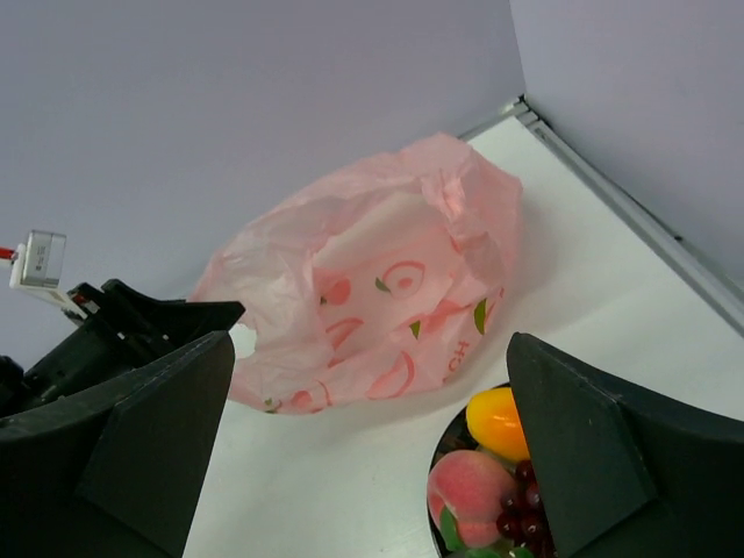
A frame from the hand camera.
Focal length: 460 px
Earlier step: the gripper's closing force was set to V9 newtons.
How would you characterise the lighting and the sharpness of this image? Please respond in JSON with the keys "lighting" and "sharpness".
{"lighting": "somewhat dim and even", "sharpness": "slightly soft"}

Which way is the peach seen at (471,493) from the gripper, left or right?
right

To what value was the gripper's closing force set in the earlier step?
V9 newtons

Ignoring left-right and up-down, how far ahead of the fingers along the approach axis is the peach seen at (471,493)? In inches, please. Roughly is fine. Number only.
1

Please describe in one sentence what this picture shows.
A robotic gripper's dark fingers frame a white table bearing an open pink plastic bag with printed fruit designs and a dark container of assorted fruit, while another dark mechanical device extends in from the left.

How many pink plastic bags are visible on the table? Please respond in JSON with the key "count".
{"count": 1}

